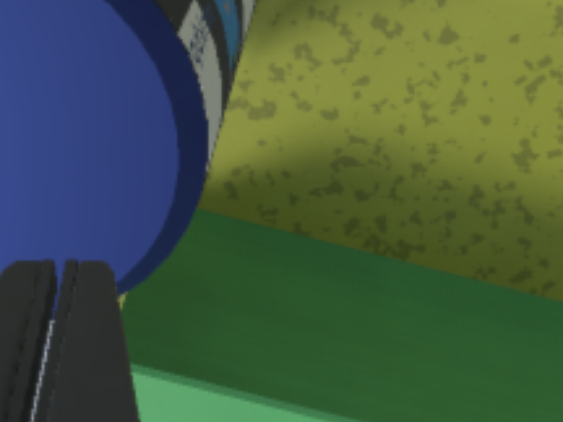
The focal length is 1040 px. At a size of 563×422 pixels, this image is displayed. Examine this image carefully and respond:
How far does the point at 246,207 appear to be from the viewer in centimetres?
29.0

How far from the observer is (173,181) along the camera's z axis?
0.163m

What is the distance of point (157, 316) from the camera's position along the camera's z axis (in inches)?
9.56

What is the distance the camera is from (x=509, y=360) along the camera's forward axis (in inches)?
10.41

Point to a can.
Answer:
(14,58)

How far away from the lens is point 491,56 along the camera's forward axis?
10.40 inches

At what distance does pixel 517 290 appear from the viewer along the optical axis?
29.6 cm

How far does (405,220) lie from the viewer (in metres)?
0.289
